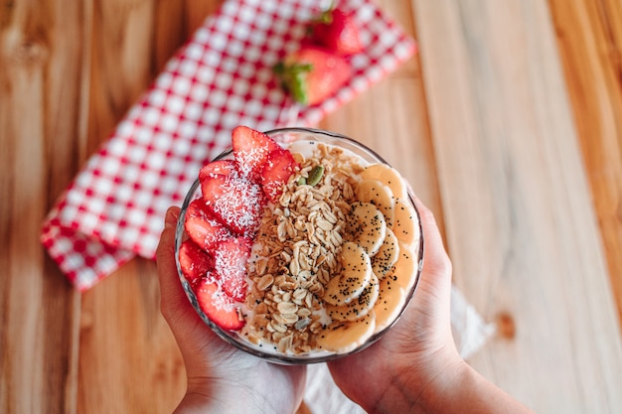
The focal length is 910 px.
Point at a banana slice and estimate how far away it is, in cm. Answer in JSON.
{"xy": [349, 276], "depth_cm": 49.3}
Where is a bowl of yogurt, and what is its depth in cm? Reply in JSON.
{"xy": [313, 255], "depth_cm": 49.8}
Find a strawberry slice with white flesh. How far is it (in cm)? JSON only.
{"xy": [233, 266], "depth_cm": 50.4}
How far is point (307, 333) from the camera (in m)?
0.503
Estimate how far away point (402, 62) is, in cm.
71.9
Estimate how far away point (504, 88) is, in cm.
72.0
